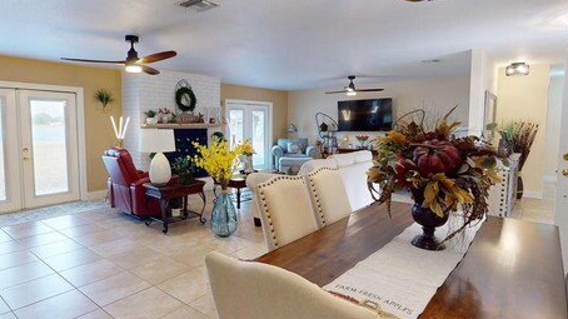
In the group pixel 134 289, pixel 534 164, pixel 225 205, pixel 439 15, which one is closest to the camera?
pixel 134 289

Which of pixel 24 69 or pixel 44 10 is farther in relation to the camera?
pixel 24 69

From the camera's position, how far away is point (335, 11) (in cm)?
311

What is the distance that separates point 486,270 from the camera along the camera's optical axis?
145cm

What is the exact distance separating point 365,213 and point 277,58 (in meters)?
3.49

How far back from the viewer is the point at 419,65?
6.12 meters

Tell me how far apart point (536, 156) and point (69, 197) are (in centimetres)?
807

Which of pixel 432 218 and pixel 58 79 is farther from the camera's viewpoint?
pixel 58 79

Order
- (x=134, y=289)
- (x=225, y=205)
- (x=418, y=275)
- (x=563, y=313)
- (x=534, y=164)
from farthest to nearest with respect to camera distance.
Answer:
(x=534, y=164) > (x=225, y=205) > (x=134, y=289) > (x=418, y=275) > (x=563, y=313)

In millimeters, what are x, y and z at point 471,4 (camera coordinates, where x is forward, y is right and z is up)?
(3006, 1551, 1304)

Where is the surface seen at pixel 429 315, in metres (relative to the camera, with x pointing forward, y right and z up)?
(1.10, 0.44, -0.47)

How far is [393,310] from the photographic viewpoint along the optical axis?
1115 mm

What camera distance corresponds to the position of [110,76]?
5.89m

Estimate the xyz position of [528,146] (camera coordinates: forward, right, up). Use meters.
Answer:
(6.10, 4.02, 0.22)

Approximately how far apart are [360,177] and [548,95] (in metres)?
4.24

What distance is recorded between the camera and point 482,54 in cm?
477

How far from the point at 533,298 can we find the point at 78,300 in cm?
280

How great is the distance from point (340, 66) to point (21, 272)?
5.29 metres

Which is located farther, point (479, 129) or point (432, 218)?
point (479, 129)

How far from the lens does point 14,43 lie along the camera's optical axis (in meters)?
3.90

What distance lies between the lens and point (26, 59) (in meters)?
4.81

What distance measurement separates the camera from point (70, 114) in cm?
542

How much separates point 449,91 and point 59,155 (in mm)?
7902
